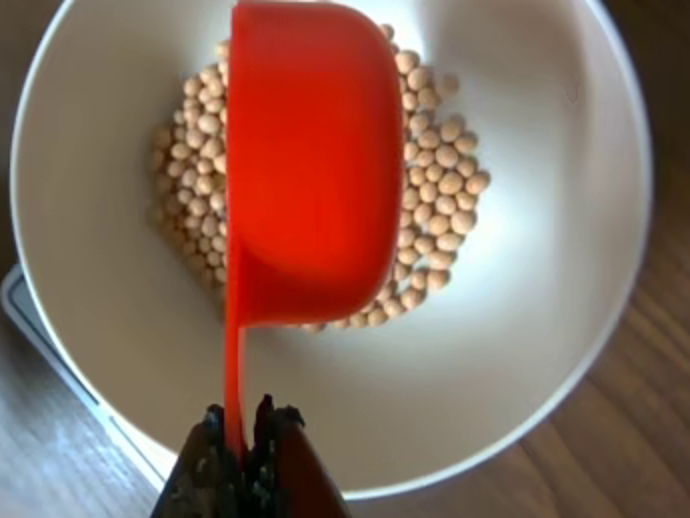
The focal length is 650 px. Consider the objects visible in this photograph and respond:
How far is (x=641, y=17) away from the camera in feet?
0.83

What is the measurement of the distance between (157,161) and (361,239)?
0.496 feet

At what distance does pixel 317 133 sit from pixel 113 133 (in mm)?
137

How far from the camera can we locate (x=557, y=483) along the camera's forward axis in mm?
279

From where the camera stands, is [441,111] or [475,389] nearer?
[475,389]

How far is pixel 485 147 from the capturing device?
0.22 metres

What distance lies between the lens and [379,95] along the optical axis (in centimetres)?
9.9

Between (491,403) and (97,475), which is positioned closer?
(491,403)

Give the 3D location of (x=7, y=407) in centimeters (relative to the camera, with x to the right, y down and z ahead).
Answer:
(-16.5, 7.3, 29.7)

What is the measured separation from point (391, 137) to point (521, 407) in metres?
0.10

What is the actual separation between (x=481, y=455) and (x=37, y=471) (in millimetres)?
230

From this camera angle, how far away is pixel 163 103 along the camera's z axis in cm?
22.1

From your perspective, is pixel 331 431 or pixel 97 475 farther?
pixel 97 475

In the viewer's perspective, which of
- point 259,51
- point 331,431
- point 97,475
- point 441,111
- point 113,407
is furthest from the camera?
point 97,475

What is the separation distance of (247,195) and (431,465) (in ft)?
0.38

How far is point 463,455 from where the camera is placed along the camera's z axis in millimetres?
177

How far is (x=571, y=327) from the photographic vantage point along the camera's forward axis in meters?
0.18

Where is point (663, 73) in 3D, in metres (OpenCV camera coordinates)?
(0.113, -0.068, 0.256)

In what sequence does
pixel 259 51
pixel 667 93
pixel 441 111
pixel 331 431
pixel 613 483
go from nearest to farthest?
pixel 259 51
pixel 331 431
pixel 441 111
pixel 667 93
pixel 613 483

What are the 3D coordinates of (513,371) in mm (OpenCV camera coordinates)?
(44, 30, 188)

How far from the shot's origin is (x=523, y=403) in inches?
6.99

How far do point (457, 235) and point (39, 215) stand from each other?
13.6cm

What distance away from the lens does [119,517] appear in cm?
30.0
